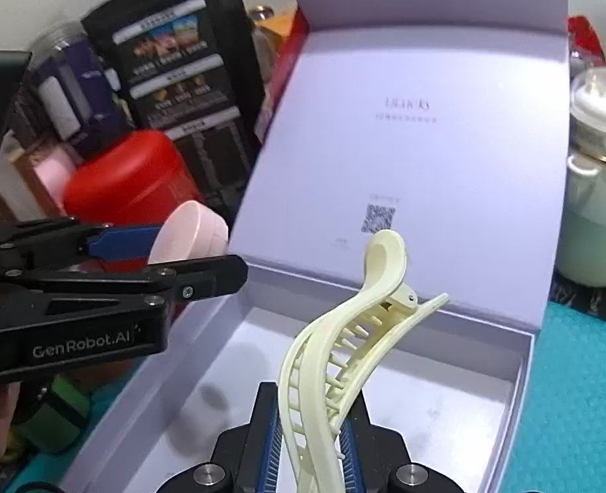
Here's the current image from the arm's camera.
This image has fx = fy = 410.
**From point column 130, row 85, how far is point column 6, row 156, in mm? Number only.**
133

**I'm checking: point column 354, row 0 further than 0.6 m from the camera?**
No

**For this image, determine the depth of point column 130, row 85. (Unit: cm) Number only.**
31.4

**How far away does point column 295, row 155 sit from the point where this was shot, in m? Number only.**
0.298

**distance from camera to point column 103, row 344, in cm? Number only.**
11.6

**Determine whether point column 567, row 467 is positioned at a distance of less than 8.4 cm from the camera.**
No

